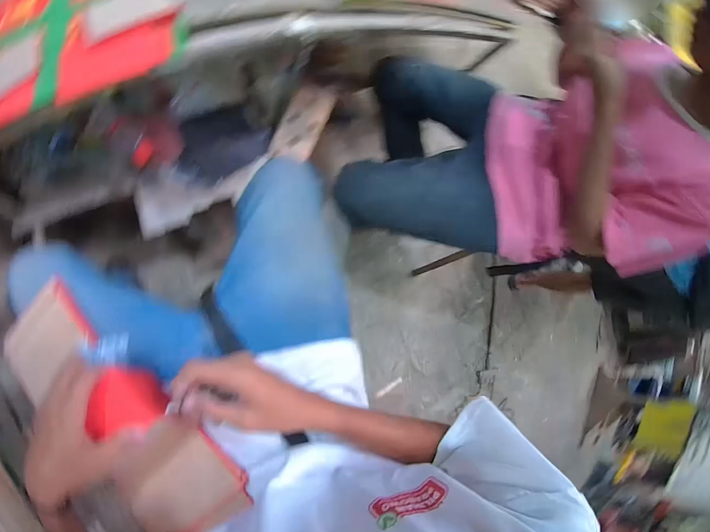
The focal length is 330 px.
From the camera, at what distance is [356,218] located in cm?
60.7

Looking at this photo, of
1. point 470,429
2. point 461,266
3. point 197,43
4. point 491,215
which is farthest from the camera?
point 461,266

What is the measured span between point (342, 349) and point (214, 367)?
0.654 feet

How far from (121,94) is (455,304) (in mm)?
1234

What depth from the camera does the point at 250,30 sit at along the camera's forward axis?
1.275 feet

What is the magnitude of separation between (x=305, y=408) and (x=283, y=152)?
1.944 ft

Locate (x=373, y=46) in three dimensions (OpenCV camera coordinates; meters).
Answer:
(0.073, -0.613, 0.789)

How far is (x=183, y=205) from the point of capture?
1.952ft

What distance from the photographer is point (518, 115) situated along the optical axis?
54.8 cm

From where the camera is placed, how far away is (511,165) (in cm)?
54.2

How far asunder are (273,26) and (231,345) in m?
0.47

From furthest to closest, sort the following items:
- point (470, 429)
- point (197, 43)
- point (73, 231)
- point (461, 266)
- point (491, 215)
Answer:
point (461, 266) → point (73, 231) → point (491, 215) → point (197, 43) → point (470, 429)

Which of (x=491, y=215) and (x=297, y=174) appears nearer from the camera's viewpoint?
(x=297, y=174)

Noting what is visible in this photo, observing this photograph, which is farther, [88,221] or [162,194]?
[88,221]

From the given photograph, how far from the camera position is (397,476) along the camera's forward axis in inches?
10.98

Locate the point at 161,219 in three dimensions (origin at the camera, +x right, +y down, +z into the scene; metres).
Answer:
(-0.383, -0.093, 0.582)

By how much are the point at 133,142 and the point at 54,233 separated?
600 mm

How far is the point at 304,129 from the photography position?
28.18 inches

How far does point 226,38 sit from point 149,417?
48.7cm

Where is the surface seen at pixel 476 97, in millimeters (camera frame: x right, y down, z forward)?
(284, -368, 641)

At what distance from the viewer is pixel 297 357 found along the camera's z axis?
382 millimetres

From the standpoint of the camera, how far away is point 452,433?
0.33 metres

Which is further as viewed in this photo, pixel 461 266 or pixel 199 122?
pixel 461 266
